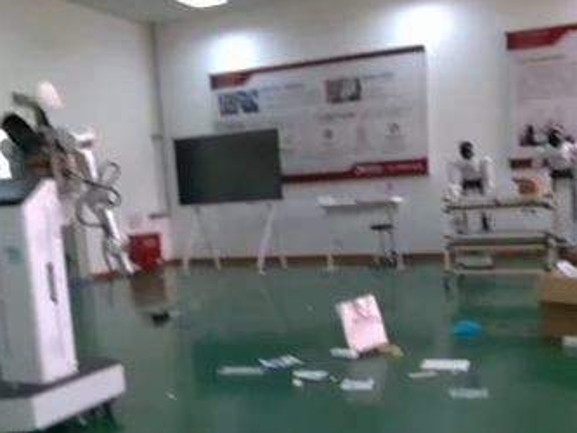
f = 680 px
The distance from the camera to the surface at (x=19, y=359) is 3.04 m.
The surface at (x=272, y=54) lies at a distance from the surface at (x=359, y=165) of about 1.59 m.
From the viewpoint of this photo, the surface at (x=359, y=165) is 7.38 m away.
Straight-line distance, the surface at (x=19, y=359) to the surface at (x=359, y=210): 4.79 m.
In this photo, of the surface at (x=413, y=428) and the surface at (x=501, y=155), the one closer to the camera is the surface at (x=413, y=428).
The distance of the surface at (x=501, y=155) from the surface at (x=155, y=373) is about 4.38 m.
Seen from the camera, the surface at (x=155, y=373) lies at a depth of 4.01 m.
